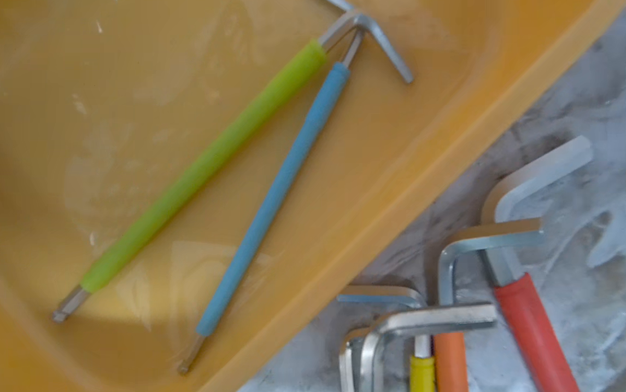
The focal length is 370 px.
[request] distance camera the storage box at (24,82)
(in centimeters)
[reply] Approx. 16.7 centimeters
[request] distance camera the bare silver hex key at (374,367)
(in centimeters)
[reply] Approx. 8.7 centimeters
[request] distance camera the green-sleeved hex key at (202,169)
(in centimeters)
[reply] Approx. 14.8 centimeters
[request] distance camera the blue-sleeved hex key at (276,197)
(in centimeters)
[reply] Approx. 14.4 centimeters
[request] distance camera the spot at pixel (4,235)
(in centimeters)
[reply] Approx. 16.3 centimeters
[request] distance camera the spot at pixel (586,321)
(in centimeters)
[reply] Approx. 12.3 centimeters
